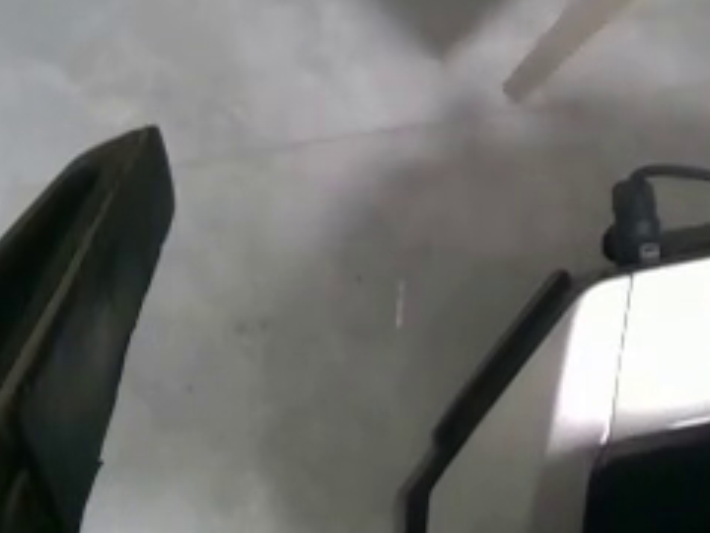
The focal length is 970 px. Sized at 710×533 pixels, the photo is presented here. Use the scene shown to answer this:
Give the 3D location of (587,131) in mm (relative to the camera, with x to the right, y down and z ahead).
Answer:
(184, -107, 745)

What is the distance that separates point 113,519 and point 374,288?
262mm

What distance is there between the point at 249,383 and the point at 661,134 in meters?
0.38

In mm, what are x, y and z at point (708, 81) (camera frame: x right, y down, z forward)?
(284, -148, 741)

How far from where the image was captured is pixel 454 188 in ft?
2.46

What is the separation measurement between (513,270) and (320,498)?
0.23 metres

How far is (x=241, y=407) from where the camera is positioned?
2.493 feet

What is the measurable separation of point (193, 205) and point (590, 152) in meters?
0.31

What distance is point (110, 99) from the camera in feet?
2.47

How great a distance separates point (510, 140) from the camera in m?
0.75

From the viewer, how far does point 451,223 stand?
750 millimetres

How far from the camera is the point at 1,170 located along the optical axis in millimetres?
757

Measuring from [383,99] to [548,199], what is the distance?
0.15 meters

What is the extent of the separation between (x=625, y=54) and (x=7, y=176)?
1.595 ft

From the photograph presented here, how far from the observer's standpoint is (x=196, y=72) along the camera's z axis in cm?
75.1

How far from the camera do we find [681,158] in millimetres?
745

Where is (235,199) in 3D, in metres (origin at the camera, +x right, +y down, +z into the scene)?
(-0.090, -0.052, 0.753)

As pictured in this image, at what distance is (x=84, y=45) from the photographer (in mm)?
752
